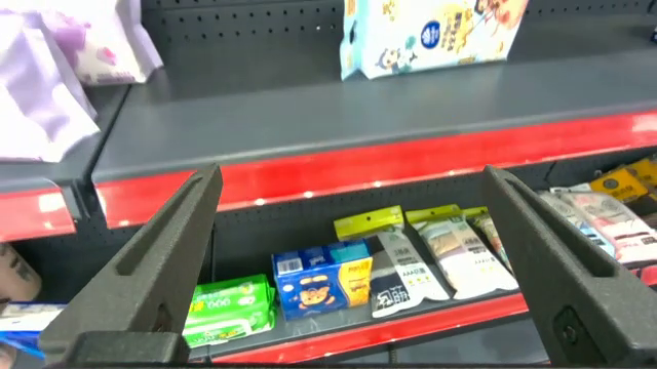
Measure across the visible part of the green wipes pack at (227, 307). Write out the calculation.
Actual size ≈ 9.8 cm
Opposite edges: (223, 281), (233, 338)
Size in the image = √((233 − 223)² + (338 − 281)²) = 58 px
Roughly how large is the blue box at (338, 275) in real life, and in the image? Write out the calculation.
Actual size ≈ 15.7 cm
Opposite edges: (278, 287), (371, 270)
Size in the image = √((371 − 278)² + (287 − 270)²) = 95 px
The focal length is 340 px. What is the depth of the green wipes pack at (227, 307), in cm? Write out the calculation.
Depth = focal length × actual size ÷ size in the image = 340 × 9.8 ÷ 58 = 57.4 cm
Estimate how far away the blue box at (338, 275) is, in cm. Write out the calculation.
Depth = focal length × actual size ÷ size in the image = 340 × 15.7 ÷ 95 = 56.2 cm
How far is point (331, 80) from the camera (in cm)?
42.0
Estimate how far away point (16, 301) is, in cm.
58.7
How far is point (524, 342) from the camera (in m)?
0.970
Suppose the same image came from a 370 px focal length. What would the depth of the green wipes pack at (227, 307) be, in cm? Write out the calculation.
Depth = focal length × actual size ÷ size in the image = 370 × 9.8 ÷ 58 = 62.5 cm
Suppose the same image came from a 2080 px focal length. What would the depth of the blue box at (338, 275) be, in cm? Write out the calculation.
Depth = focal length × actual size ÷ size in the image = 2080 × 15.7 ÷ 95 = 343.7 cm
